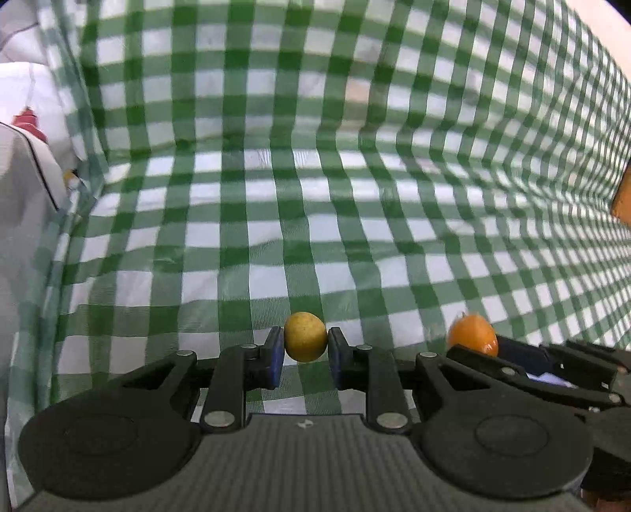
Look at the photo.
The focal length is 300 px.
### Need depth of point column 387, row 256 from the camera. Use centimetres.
29.6

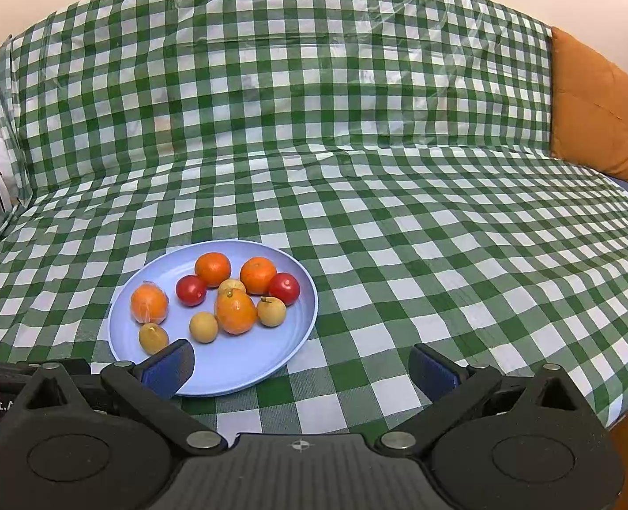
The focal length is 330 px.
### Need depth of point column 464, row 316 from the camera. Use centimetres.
30.6

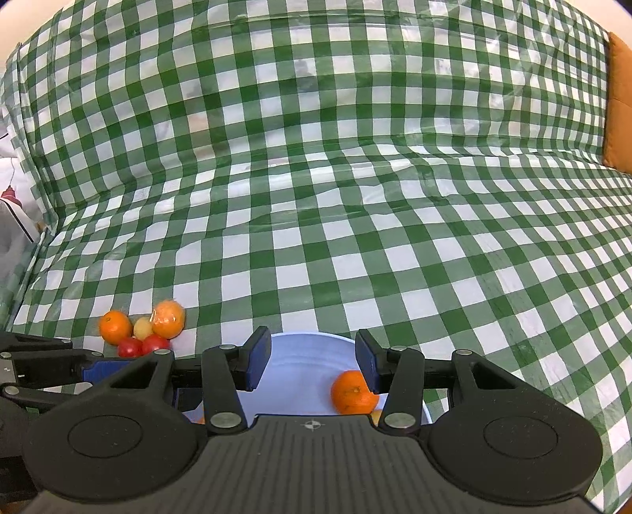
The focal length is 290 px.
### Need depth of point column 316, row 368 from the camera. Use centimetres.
24.0

